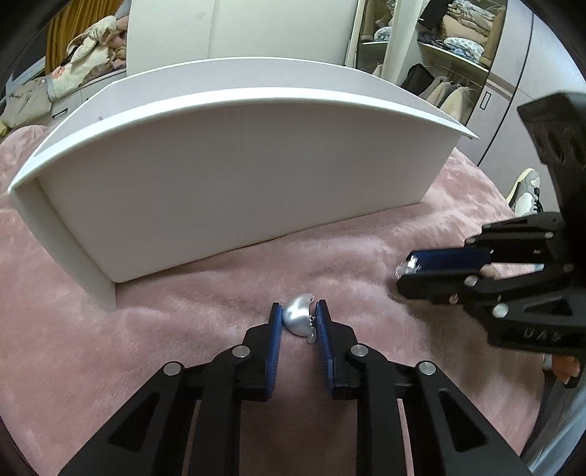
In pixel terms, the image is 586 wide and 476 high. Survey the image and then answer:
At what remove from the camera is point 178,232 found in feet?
0.337

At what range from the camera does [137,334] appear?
0.092 metres

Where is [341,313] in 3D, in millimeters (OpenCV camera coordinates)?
(27, 35, 125)

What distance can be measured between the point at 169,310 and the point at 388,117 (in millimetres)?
155

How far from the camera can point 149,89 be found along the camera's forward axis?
0.134 meters

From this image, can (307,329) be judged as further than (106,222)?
Yes

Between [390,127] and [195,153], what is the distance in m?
0.098

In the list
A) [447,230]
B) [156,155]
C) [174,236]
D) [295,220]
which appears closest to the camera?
[156,155]

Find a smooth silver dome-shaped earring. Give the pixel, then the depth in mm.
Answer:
(299, 318), 113 mm

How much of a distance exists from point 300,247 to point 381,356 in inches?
3.56

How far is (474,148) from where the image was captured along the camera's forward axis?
0.973 meters

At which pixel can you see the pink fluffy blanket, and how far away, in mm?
(219, 293), 121 mm

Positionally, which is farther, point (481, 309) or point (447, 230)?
point (447, 230)

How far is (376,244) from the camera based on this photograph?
0.162 m

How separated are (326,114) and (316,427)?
5.55 inches

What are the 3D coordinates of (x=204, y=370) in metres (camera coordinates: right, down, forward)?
(-0.031, 0.040, 0.065)

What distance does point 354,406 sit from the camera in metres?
0.091

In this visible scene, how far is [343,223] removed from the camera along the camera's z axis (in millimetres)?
166

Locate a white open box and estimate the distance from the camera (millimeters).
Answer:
(234, 168), 88 millimeters

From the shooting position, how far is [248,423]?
8.1 centimetres
